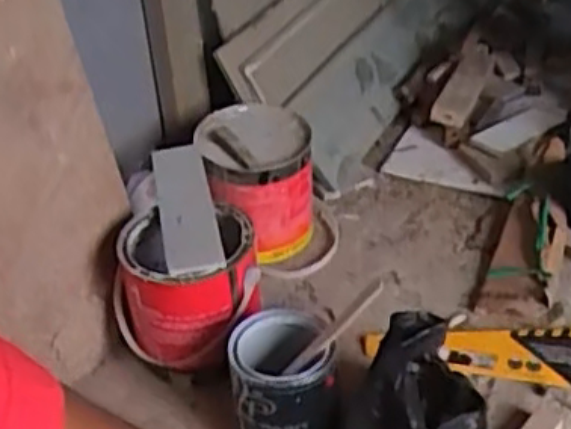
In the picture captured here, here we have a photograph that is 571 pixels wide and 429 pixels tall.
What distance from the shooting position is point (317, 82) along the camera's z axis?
142.0 cm

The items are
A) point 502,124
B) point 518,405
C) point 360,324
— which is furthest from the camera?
point 502,124

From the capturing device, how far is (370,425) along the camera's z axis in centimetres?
82.7

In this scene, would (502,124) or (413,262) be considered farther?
(502,124)

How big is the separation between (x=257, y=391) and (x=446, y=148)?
63.5 centimetres

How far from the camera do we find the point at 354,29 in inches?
64.14

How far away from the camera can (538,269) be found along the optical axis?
109.0 centimetres

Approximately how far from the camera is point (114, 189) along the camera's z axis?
1033 mm

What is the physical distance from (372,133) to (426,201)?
0.692 feet

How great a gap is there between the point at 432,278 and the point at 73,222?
0.457m

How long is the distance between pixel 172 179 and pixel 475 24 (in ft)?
2.867

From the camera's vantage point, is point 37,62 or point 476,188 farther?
point 476,188

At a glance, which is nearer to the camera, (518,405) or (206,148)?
(518,405)

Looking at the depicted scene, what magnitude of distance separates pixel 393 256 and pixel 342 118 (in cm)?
35.1

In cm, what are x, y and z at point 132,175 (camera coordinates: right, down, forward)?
(-20.8, -5.2, 118.9)

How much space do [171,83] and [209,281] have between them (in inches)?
15.63

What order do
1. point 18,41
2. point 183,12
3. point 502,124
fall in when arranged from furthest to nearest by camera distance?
point 502,124, point 183,12, point 18,41

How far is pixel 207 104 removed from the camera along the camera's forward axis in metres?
1.272

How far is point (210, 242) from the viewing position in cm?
95.8

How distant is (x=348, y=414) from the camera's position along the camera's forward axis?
2.753 ft

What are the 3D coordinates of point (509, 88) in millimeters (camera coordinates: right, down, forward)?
(387, -218, 1520)

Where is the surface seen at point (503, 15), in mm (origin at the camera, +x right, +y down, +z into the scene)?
(461, -420, 1854)

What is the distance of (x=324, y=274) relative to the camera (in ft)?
3.743
